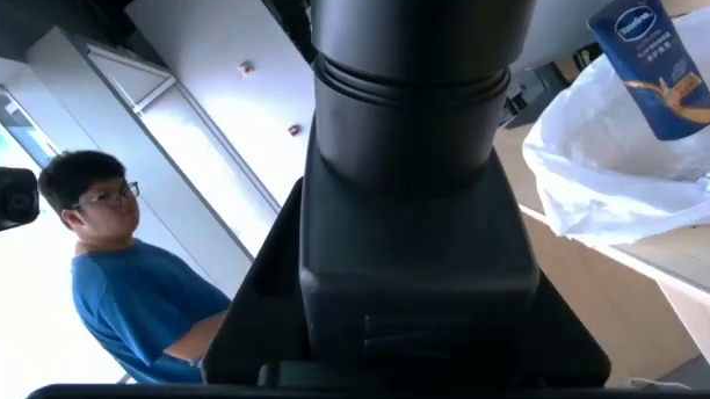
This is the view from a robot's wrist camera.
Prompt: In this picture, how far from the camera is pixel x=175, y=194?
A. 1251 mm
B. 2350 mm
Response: B.

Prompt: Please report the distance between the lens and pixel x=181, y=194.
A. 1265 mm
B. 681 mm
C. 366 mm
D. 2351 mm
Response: D.

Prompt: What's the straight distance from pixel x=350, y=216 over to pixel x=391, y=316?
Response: 18 mm.

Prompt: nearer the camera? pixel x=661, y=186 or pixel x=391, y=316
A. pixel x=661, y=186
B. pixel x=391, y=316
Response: B.

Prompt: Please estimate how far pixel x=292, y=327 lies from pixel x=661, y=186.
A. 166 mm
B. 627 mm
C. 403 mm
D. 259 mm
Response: C.

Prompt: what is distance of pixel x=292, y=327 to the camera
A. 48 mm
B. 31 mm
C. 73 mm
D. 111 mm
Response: C.

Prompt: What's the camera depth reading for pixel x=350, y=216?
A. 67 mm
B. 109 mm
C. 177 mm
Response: A.

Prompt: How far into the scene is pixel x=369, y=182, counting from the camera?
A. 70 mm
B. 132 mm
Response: A.

